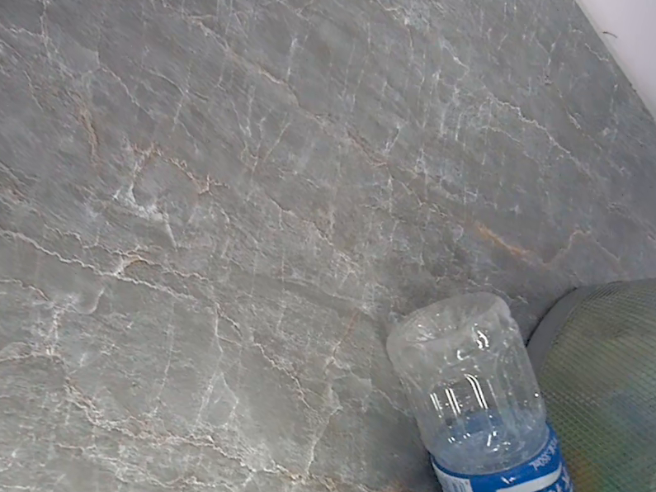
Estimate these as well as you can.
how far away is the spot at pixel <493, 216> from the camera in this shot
40.1cm

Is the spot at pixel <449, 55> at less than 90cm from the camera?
yep

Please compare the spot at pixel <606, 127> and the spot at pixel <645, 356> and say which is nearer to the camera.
the spot at pixel <645, 356>

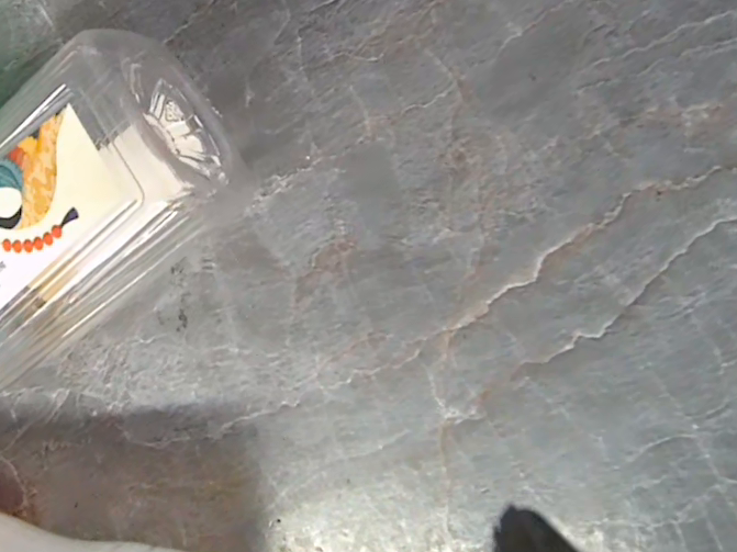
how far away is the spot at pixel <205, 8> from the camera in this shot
22.6cm

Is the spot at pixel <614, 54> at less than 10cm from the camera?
nope

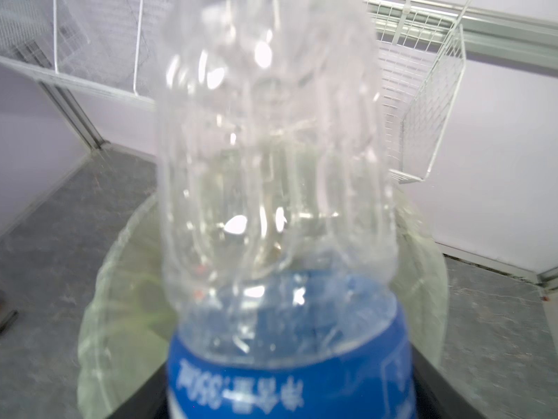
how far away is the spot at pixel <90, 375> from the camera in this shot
15.2cm

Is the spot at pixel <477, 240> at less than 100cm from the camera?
yep

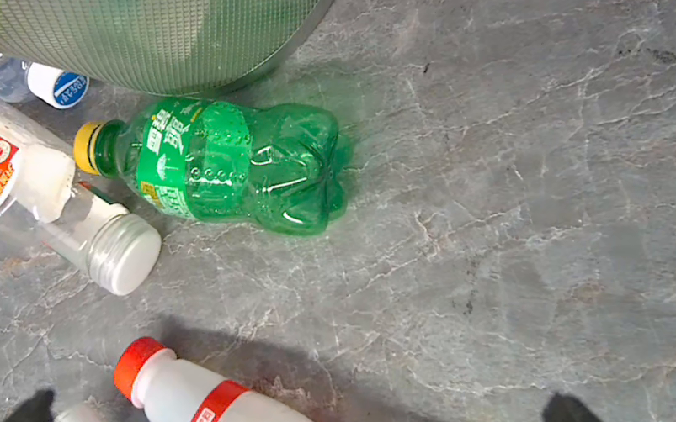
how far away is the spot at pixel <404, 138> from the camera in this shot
30.3cm

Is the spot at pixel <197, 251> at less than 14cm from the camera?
nope

